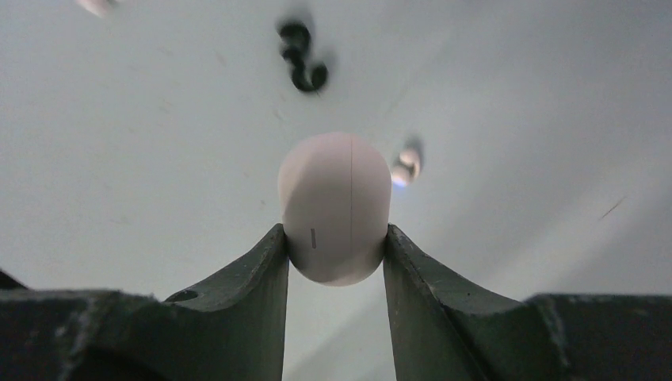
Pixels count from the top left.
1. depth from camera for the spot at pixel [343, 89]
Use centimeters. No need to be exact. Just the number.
25
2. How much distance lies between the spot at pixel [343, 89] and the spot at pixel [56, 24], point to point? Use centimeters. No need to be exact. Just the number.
20
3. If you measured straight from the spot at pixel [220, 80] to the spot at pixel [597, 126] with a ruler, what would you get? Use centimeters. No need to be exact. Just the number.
29
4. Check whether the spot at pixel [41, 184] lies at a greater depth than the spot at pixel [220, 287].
Yep.
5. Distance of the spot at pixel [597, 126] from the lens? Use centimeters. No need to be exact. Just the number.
27
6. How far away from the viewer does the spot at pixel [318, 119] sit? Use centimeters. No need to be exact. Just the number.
25
